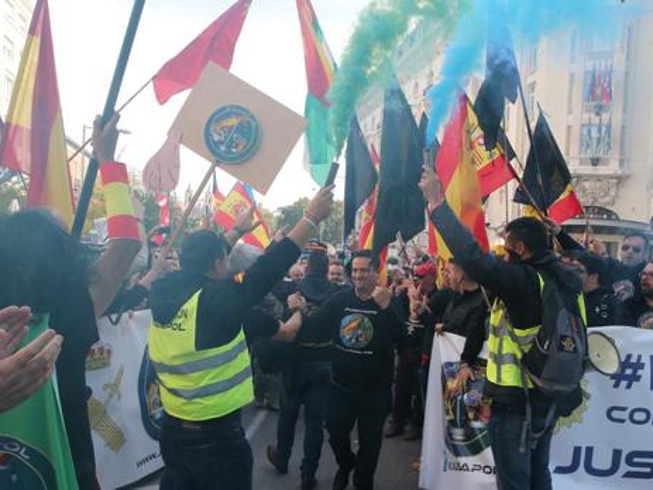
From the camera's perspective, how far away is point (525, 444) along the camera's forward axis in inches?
137

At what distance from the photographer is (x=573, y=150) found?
3821cm

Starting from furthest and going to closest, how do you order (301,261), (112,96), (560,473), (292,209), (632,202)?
(292,209) > (632,202) > (301,261) > (560,473) > (112,96)

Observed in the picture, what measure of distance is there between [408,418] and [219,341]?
5.09 meters

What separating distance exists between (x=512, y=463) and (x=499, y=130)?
2.67 m

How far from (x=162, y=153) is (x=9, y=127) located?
3208mm

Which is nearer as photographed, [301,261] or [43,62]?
[43,62]

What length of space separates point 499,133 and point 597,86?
36.0 m

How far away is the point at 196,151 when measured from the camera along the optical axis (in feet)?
13.3

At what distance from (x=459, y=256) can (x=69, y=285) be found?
1.91m

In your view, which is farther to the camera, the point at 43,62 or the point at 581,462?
the point at 581,462

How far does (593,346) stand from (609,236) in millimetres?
34362

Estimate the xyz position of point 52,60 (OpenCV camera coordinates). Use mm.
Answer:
(-1632, -1104, 4058)

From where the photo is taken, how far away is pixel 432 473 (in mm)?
5209

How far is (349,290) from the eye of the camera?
524 centimetres

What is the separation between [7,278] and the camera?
2148 mm

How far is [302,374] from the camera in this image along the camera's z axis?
5.67 meters

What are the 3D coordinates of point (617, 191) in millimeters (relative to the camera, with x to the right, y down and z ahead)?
(17591, -3245, 39941)

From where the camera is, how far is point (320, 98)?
524 cm

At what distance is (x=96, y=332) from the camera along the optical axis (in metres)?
2.44

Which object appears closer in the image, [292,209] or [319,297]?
[319,297]

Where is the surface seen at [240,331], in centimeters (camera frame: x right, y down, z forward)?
(-41, 41, 324)

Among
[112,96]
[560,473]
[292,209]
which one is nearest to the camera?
[112,96]
